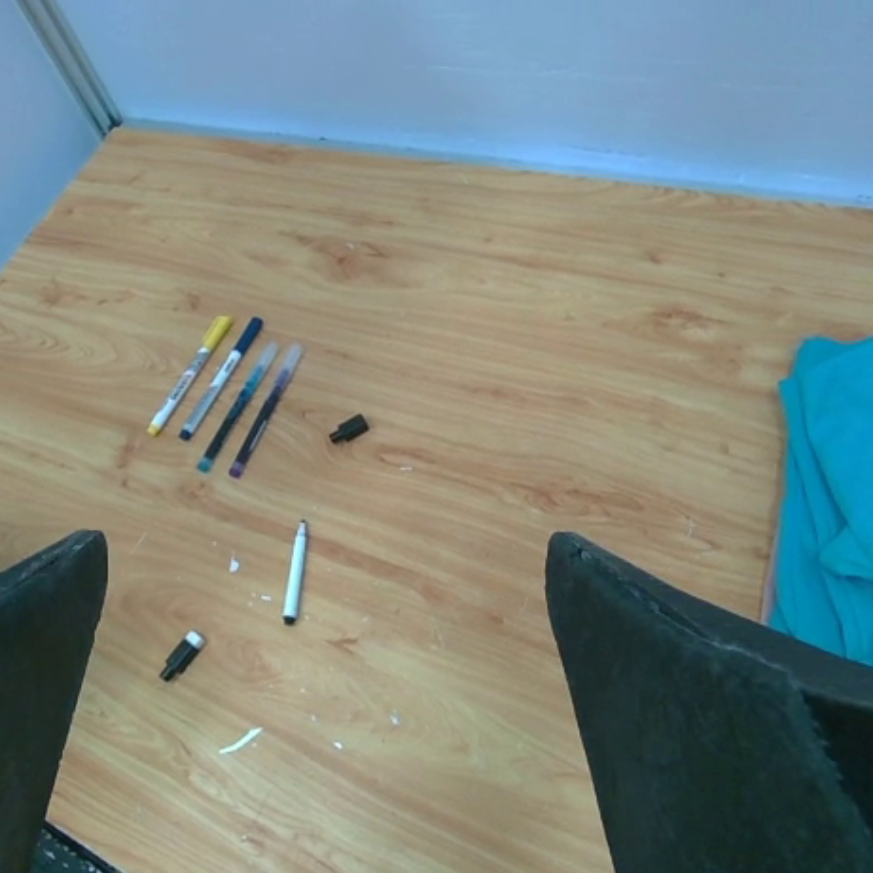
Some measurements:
Q1. tcp to the white pen near <300, 540> along the approach axis, how far
Report lengths in mm. No need to be exact. Answer in a sentence.
A1. The forward distance from the fingertips along the gripper's axis to the white pen near <300, 540> is 243 mm.

Q2. tcp to the teal cloth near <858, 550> along the approach axis, how far
Report lengths in mm. No need to be exact. Answer in a sentence.
A2. The forward distance from the fingertips along the gripper's axis to the teal cloth is 159 mm.

Q3. How much do the fingers need to go left or right to get in line with the teal cloth? Report lengths in mm. No need to be exact. Answer in a sentence.
A3. To line the gripper up with the teal cloth, it needs to move 327 mm to the right.

